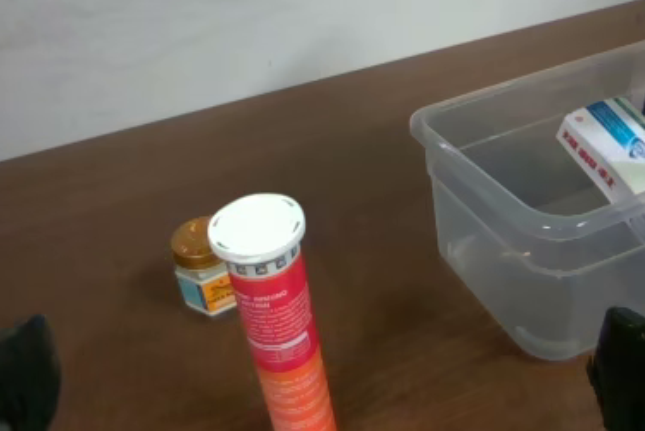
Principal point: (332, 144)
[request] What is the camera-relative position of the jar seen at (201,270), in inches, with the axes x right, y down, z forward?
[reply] (-3.0, 3.0, 13.0)
